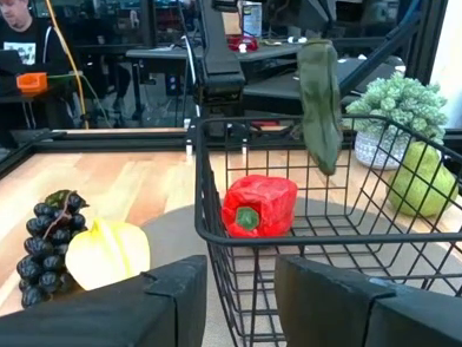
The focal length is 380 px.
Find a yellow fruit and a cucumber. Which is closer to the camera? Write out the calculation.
Yellow fruit: pixel (109, 250), depth ≈ 32.9 cm
Cucumber: pixel (316, 57), depth ≈ 36.3 cm
Comparison: 32.9 < 36.3
Closer to the camera: yellow fruit
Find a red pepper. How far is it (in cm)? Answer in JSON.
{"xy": [261, 196], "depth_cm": 40.5}
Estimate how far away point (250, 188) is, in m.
0.420
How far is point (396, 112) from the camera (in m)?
0.553
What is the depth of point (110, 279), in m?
0.315
